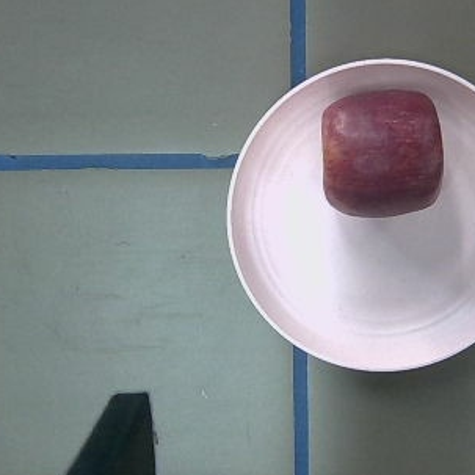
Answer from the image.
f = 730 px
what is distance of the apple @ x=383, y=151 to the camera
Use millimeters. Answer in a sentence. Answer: Along the camera's viewing axis, the apple @ x=383, y=151 is 397 mm out.
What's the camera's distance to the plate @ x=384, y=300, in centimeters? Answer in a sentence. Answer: Seen from the camera, the plate @ x=384, y=300 lies at a depth of 48.7 cm.
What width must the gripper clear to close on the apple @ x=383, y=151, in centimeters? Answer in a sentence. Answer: The span of the apple @ x=383, y=151 from edge to edge is 6.5 cm.
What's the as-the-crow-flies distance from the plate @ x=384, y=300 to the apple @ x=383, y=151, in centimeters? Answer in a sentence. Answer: The estimated distance from the apple @ x=383, y=151 to the plate @ x=384, y=300 is 12.7 cm.
